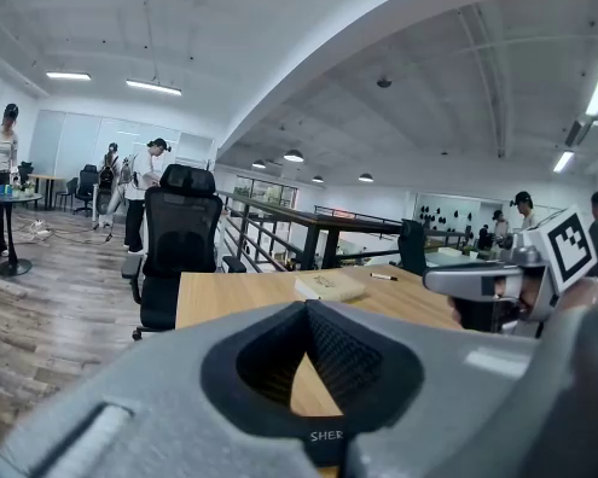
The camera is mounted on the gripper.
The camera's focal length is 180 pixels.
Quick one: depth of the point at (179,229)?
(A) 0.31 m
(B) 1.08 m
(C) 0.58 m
B
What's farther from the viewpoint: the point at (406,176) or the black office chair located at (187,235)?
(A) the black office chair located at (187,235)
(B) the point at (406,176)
B
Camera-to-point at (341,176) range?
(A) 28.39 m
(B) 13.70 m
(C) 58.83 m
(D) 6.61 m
D
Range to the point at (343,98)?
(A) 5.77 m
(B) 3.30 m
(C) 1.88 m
B
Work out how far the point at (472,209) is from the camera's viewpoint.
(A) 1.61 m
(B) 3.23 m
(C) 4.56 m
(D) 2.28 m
C
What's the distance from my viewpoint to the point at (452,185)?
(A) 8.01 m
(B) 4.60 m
B
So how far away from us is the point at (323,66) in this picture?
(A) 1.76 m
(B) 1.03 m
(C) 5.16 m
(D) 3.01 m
B
